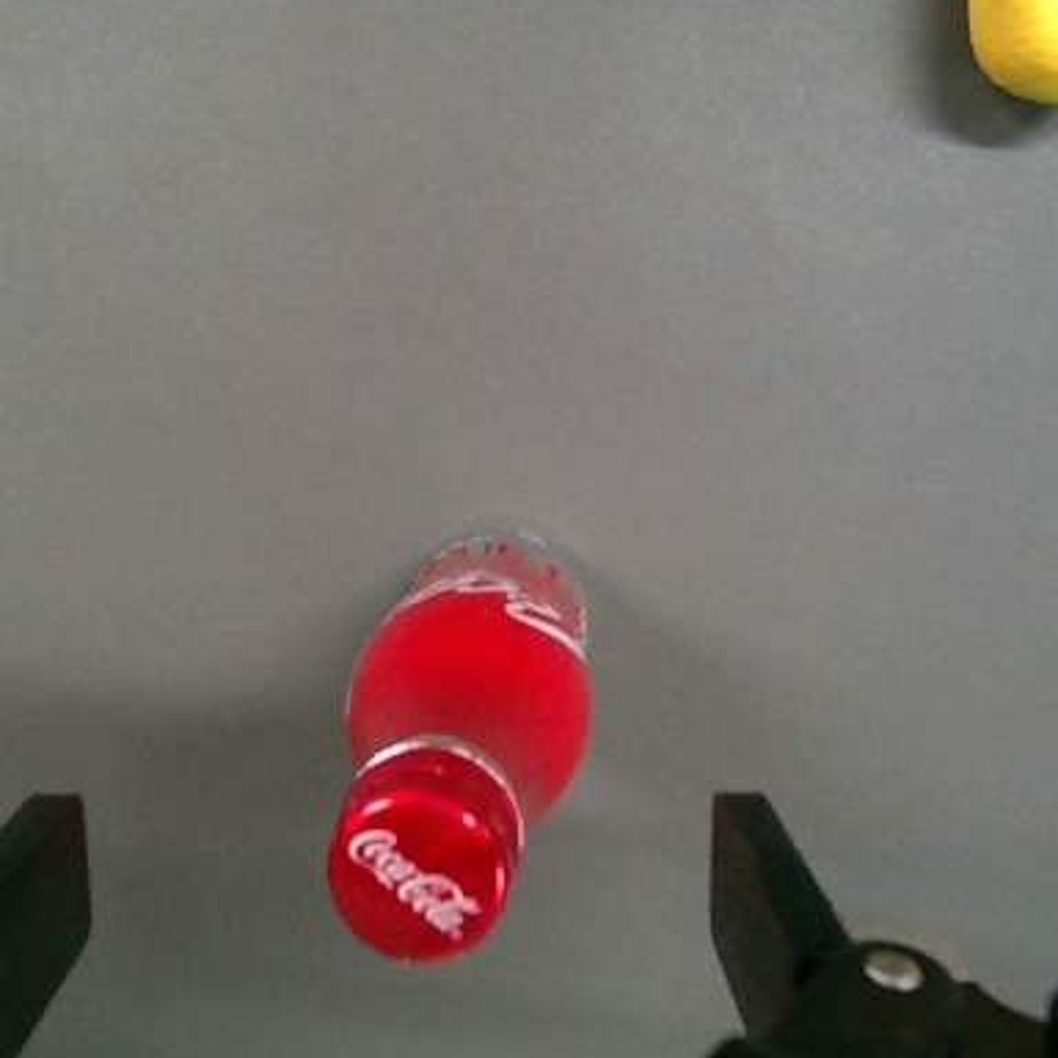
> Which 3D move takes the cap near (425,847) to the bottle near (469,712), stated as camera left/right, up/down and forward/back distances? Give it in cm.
right by 0.7, up by 1.0, forward by 3.4
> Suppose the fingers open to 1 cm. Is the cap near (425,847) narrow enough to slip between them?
no
